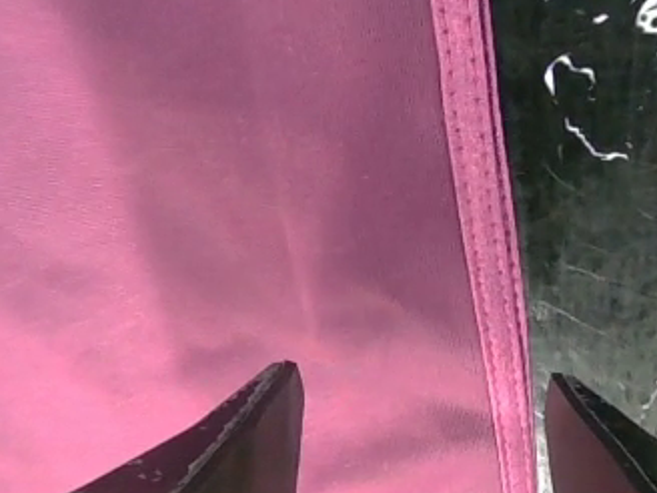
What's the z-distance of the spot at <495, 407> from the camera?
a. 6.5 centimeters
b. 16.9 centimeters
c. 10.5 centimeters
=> b
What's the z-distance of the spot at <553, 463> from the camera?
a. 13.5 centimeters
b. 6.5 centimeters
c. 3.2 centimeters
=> a
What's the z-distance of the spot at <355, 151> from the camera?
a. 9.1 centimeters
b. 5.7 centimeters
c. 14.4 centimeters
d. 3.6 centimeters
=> c
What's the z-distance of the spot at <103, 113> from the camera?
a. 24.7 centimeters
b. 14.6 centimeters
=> b
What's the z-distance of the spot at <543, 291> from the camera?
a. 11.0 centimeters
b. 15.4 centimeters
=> b
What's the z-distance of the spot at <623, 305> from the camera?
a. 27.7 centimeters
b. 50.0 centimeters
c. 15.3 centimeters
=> c
